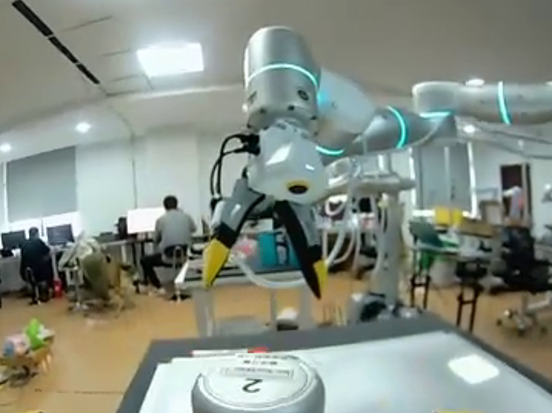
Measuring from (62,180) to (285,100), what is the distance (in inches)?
200.72

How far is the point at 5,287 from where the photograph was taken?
3696 millimetres

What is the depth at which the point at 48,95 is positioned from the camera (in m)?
2.950

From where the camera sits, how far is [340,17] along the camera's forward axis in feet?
7.872

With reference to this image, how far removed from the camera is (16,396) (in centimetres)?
131.8

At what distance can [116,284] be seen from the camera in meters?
3.245

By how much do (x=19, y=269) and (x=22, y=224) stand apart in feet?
2.354

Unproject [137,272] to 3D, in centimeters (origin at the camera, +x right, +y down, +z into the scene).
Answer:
(-183.1, 83.0, 397.4)

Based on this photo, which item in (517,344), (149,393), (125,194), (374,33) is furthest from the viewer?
(125,194)

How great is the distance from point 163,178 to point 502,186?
18.487 feet

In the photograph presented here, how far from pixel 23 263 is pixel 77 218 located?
1.091m

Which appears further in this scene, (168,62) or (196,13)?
(168,62)

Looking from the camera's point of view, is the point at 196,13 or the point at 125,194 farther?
the point at 125,194

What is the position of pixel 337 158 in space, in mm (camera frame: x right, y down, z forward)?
(112, -90, 589)

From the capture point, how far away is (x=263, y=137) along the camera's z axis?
1.230 ft

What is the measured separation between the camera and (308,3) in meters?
2.205

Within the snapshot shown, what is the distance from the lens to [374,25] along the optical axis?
2.470 m

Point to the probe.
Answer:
(254, 396)
